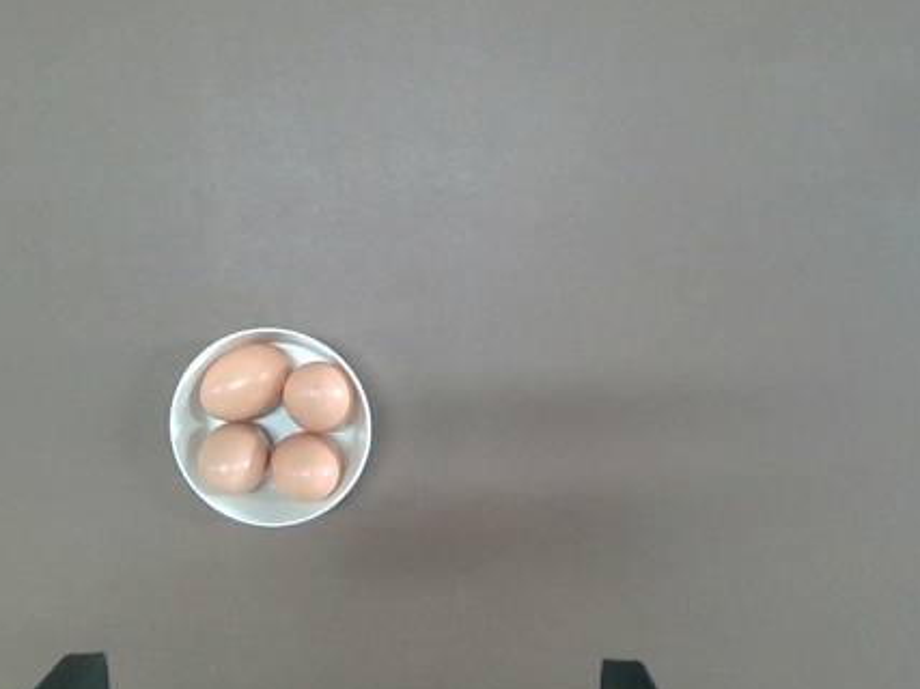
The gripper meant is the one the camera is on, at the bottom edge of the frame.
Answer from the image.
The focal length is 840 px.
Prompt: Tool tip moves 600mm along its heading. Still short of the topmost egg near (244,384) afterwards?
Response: No.

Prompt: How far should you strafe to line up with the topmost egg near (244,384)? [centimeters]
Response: Estimate: 9.0cm to the left.

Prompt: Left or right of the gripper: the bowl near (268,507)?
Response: Hmm, left.

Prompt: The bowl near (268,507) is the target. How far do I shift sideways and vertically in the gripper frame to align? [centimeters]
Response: It's 7.7cm to the left and 5.9cm down in the gripper's frame.

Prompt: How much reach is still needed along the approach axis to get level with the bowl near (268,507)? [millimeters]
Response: 338mm along the approach axis.

